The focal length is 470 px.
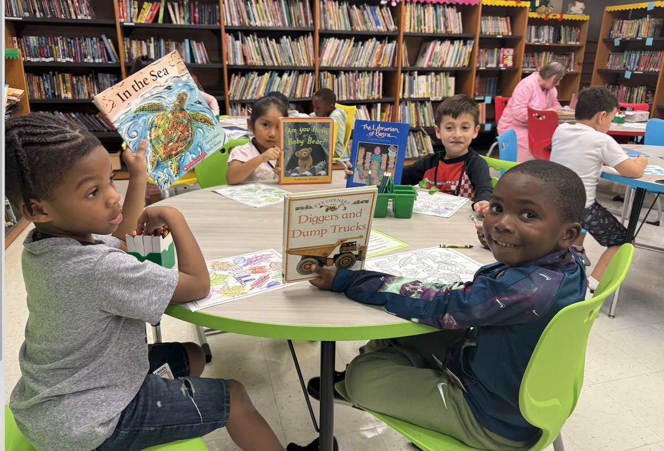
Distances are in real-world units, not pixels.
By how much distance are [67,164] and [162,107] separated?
0.69 m

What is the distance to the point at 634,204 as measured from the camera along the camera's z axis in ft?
8.41

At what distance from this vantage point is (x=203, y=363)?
4.70ft

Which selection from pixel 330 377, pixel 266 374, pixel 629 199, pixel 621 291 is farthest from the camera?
pixel 629 199

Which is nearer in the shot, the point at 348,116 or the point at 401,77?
the point at 348,116

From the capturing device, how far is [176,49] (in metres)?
5.11

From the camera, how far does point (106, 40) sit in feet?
16.0

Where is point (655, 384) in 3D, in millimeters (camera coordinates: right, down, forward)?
(1410, 694, 2053)

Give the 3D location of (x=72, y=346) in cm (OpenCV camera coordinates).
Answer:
(-53, 24, 95)

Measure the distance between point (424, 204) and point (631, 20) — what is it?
6792 mm

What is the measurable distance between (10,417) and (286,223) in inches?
30.6

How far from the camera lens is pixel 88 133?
1.01m

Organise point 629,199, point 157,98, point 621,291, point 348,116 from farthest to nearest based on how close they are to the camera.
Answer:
point 348,116, point 629,199, point 621,291, point 157,98

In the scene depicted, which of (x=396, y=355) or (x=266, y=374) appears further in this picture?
(x=266, y=374)

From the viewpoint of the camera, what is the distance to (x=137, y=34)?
5.23 metres

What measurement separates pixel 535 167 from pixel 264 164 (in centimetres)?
153

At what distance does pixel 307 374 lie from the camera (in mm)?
2119

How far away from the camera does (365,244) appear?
1.13 metres

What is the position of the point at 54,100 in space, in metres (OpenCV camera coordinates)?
(-2.89, -1.30, 4.90)

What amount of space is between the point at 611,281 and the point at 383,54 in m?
5.16

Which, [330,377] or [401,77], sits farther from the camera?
[401,77]

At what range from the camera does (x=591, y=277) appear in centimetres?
276

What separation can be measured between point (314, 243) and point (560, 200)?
556 millimetres
